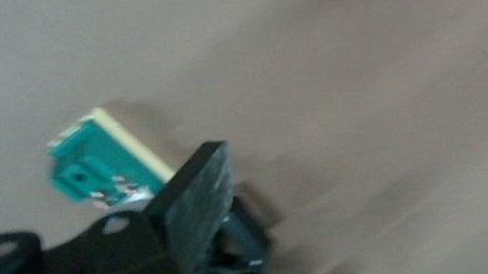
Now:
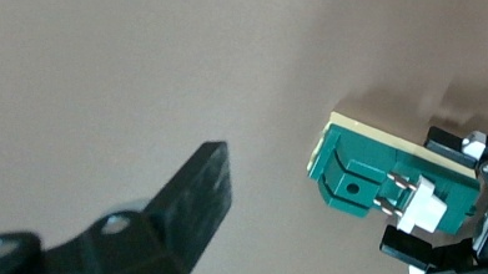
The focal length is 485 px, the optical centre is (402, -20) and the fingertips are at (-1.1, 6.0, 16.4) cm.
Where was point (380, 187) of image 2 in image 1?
[103, 184]
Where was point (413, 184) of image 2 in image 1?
[134, 190]
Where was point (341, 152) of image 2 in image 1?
[85, 145]
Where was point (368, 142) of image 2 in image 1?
[114, 144]
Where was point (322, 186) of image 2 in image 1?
[56, 165]
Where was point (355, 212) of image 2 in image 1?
[71, 196]
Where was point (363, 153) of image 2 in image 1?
[104, 153]
